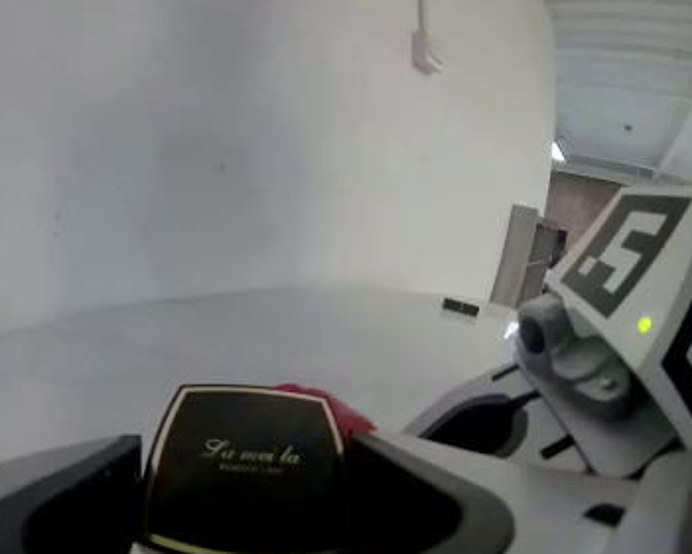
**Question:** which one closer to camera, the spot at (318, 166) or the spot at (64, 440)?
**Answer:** The spot at (64, 440)

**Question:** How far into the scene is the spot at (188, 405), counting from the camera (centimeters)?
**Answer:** 9.5 centimeters

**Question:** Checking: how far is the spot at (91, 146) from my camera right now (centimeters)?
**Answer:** 26.7 centimeters

